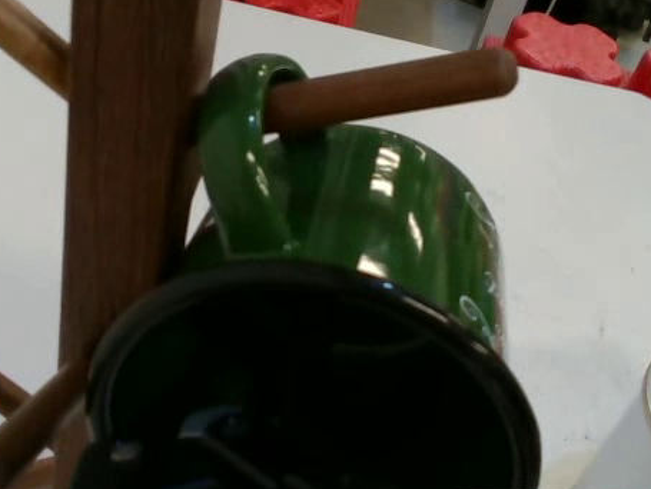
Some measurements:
Input: please estimate depth for the peg seen at x=395, y=89
(Unit: cm) Digits only.
Output: 15.4
Input: What's the camera's distance to the post seen at x=136, y=80, in cm? Digits only.
Output: 15.7
Input: What's the range from the camera to point x=191, y=20, in cm? Digits only.
Output: 14.9
Input: distance camera point x=158, y=93
(Unit: cm) Digits only.
Output: 15.8
